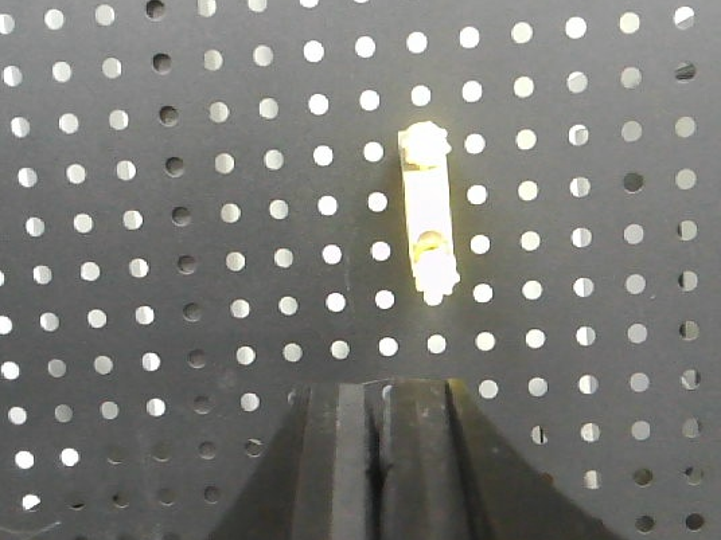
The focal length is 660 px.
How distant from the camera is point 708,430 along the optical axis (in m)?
0.211

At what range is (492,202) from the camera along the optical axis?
0.679ft

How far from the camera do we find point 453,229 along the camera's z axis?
0.691 feet

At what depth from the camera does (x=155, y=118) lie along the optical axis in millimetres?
212

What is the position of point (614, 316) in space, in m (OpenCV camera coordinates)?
(0.080, 0.015, 0.209)

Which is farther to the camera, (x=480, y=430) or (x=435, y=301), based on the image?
(x=435, y=301)

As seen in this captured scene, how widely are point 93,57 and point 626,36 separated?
6.47 inches

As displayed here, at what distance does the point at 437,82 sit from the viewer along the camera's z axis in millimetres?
203

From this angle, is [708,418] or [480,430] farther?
[708,418]

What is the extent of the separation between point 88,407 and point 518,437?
142 mm

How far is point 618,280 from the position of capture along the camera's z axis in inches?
8.16

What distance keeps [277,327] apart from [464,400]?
0.397 ft

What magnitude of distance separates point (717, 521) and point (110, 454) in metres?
0.200

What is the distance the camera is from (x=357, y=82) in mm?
206

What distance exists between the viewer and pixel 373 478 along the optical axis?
0.297 ft

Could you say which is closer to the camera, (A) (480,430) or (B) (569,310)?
(A) (480,430)

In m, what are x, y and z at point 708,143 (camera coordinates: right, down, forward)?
(0.106, -0.039, 0.201)

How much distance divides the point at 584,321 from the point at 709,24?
9.7 centimetres

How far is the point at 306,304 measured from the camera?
216 mm

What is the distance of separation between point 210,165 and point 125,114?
0.102 feet

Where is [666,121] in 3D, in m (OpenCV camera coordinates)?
(0.093, -0.045, 0.201)
